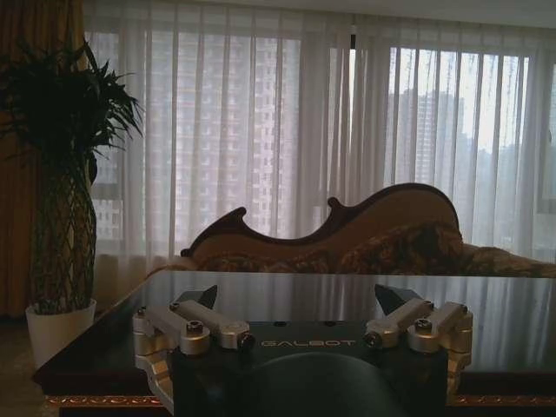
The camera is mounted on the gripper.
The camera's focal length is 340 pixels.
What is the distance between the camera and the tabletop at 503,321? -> 0.51m
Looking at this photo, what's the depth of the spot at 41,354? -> 1.73m
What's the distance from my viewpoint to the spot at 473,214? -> 2.76m
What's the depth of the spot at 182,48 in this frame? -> 2.49m
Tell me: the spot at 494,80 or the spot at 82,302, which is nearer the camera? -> the spot at 82,302
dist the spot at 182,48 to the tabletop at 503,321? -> 2.62m
